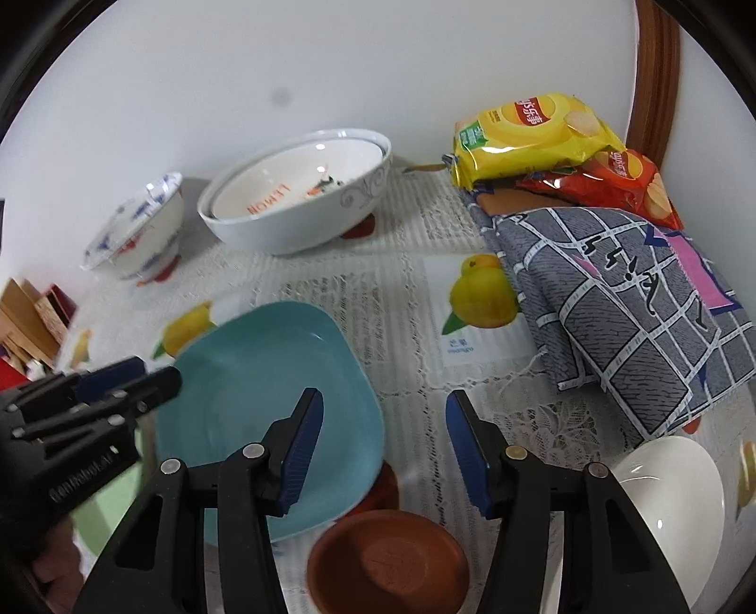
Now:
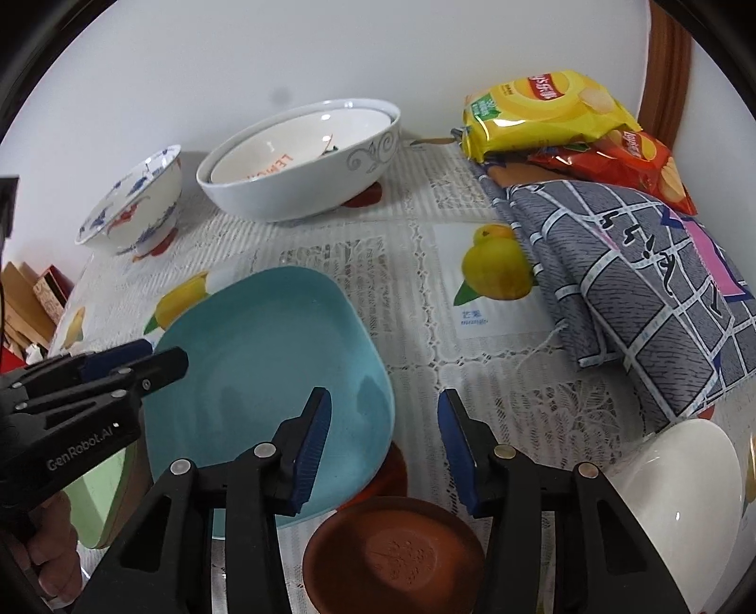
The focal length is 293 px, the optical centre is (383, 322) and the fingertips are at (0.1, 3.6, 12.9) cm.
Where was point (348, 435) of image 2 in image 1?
[343, 454]
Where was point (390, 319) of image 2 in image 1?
[383, 349]
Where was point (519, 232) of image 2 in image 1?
[505, 261]
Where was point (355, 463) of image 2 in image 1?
[350, 480]
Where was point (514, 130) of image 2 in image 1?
[501, 157]
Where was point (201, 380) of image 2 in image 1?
[205, 409]
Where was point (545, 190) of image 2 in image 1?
[528, 220]
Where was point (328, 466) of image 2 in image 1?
[324, 481]
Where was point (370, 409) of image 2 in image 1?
[363, 432]
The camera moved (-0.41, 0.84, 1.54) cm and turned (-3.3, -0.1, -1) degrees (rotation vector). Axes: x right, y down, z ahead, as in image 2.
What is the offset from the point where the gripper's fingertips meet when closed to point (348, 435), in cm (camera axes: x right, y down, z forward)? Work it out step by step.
In image 1: (343, 454)
Lens distortion: small
Corrected for the turn = (343, 454) rotated by (3.3, 0.1, 1) degrees = (342, 433)
Parallax in x = 342 - 348 = -6 px, too small to triangulate
Depth ≈ 13.0 cm
Right of the camera ≈ -1.7 cm
Down from the camera ≈ 5.3 cm
Offset = (right, down, depth) - fingertips = (-1.7, 5.3, 13.0) - (0.1, 3.6, 12.9) = (-1.8, 1.7, 0.1) cm
Would closing now pinch that exact spot? maybe
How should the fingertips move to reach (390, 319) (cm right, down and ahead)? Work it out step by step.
In image 1: (383, 349)
Lens distortion: small
Corrected for the turn = (383, 349) rotated by (3.3, 0.1, 1) degrees = (383, 332)
Parallax in y = 332 - 319 = 13 px
Pixels from centre = 332 - 322 = 10 px
Depth = (focal length × move down - pixels from centre × move ahead) / parallax = (293 × 0.84 - 10 × 1.54) / 13 = (246.12 - 15.4) / 13 = 230.72 / 13 = 17.7 cm
Right of the camera = (x - centre x) × depth / focal length = (390 - 383) × 17.7 / 293 = 0.4 cm
Down from the camera = (y - centre y) × depth / focal length = (319 - 322) × 17.7 / 293 = -0.2 cm
Offset = (right, down, depth) - fingertips = (0.4, -0.2, 17.7) - (0.1, 3.6, 12.9) = (0.3, -3.8, 4.8) cm
Would closing now pinch that exact spot? no
